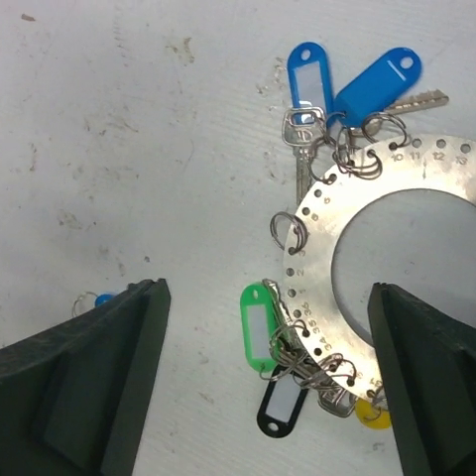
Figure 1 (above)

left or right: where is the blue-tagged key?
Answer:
Right
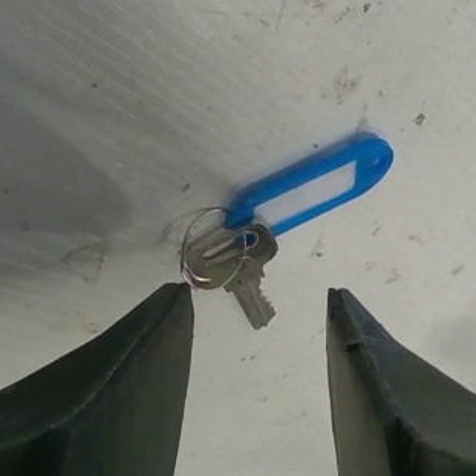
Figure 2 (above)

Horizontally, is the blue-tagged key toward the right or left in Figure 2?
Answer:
Right
